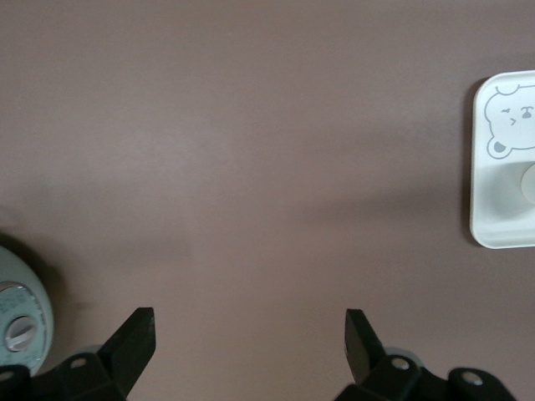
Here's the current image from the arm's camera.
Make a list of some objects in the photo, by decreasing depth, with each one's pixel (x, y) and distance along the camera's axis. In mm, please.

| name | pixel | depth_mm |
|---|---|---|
| white plastic bear box | [502, 215] | 427 |
| round kitchen timer | [26, 317] | 403 |

